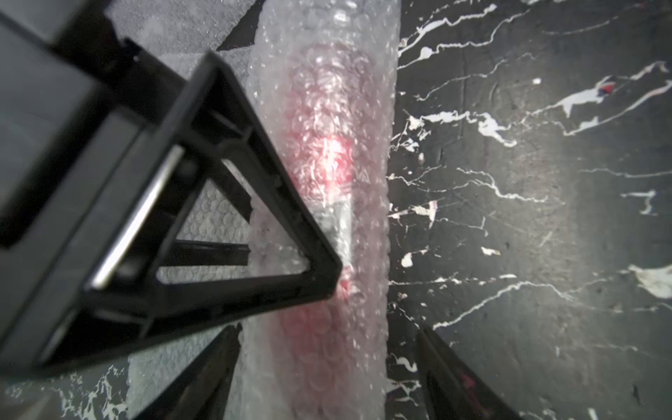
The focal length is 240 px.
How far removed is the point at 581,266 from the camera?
0.368ft

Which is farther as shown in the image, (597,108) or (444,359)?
(597,108)

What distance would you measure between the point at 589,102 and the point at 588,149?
0.022 m

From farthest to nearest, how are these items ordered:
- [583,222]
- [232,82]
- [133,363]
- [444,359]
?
[133,363], [583,222], [444,359], [232,82]

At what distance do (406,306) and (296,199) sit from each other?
0.103 meters

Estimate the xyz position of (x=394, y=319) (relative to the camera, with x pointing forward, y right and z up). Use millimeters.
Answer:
(140, 39, -64)

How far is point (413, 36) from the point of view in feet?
0.487

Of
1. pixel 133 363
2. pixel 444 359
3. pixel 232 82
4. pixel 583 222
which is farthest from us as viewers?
pixel 133 363

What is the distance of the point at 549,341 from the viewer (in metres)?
0.114

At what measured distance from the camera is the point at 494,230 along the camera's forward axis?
0.126m

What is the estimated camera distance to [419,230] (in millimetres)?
139

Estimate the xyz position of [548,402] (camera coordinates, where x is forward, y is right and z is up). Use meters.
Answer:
(0.113, 0.106, -0.089)

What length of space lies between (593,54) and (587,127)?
3.5cm

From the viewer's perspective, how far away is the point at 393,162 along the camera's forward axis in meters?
0.147

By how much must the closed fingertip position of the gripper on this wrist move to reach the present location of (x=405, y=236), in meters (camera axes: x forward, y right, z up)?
(0.046, 0.046, 0.033)

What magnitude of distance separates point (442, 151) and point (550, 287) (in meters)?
0.083

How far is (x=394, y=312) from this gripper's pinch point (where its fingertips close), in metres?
0.060

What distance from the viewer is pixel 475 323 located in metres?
0.125

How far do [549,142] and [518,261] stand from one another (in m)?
0.060

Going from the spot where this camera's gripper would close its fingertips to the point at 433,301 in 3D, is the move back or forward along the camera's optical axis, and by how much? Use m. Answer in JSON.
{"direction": "forward", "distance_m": 0.038}

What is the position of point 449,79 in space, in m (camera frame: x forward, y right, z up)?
(0.139, 0.072, 0.069)

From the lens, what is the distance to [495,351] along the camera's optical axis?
12.1cm

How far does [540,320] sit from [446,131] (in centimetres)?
10.3

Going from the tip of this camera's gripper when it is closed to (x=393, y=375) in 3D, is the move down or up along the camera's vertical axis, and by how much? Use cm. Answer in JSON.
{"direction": "down", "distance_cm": 4.3}

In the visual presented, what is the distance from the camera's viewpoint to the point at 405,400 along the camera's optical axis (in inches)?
5.30

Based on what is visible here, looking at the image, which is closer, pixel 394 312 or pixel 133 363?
pixel 394 312
